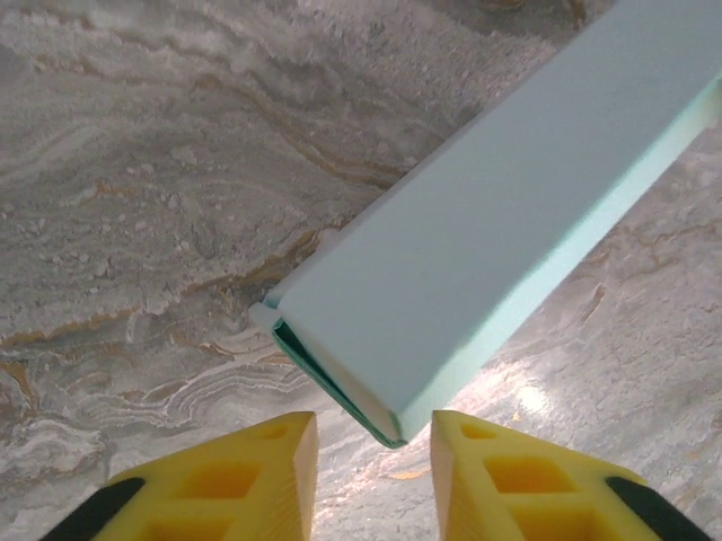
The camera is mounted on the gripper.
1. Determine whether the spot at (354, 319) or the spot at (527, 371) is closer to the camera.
The spot at (354, 319).
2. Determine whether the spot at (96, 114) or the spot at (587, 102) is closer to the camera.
The spot at (587, 102).
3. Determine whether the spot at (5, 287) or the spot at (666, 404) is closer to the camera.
The spot at (5, 287).
